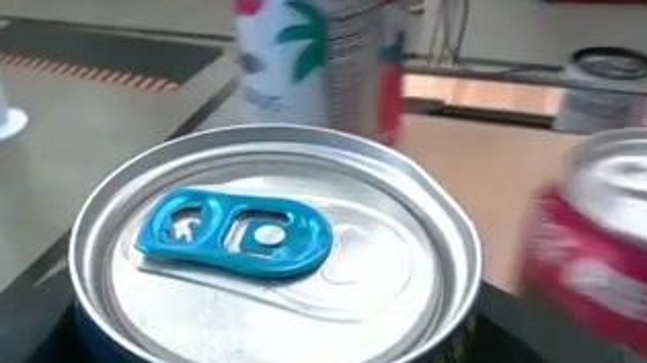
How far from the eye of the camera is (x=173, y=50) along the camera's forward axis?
3.140 m

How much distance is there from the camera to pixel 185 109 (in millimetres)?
2628

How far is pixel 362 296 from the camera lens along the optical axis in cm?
8.1

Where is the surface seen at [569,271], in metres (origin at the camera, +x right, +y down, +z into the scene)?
(0.054, 0.020, 0.162)

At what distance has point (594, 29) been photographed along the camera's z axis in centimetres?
320.2

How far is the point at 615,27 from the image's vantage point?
3.216 meters

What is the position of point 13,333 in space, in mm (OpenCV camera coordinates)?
(-36, 18, 73)

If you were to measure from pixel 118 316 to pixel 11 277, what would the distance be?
1.940 meters

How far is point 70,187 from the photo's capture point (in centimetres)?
218.0

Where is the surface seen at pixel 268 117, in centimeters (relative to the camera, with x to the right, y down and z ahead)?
(-2.3, -2.5, 26.6)

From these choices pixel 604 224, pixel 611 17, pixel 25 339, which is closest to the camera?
pixel 25 339

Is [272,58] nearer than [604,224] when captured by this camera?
No

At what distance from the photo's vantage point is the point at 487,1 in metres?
3.552

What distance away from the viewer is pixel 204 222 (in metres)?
0.087

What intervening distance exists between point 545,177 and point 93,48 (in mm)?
3154

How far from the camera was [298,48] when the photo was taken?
24.7cm

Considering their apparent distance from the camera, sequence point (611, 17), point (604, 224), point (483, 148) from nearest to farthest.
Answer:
point (604, 224), point (483, 148), point (611, 17)

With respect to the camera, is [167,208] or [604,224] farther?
[604,224]

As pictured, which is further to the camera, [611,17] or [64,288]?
[611,17]

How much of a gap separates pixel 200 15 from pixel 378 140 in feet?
11.173

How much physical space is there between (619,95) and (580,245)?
13.47 inches

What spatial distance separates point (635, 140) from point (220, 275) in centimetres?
13.8

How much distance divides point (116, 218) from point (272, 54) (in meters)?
0.170
